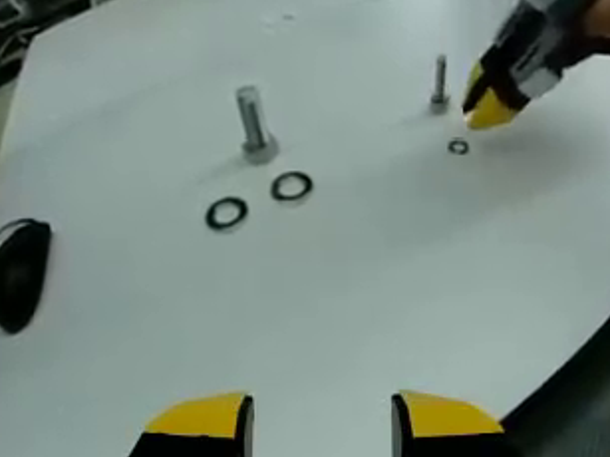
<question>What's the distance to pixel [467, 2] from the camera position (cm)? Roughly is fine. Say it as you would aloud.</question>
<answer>Fifty-eight centimetres.</answer>
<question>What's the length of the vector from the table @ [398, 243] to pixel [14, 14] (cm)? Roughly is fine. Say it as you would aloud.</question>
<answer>Five hundred forty-one centimetres.</answer>
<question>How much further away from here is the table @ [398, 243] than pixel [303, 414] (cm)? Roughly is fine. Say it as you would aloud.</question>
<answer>Seven centimetres.</answer>
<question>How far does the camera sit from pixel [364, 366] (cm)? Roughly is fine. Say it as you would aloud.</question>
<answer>Twenty-four centimetres.</answer>
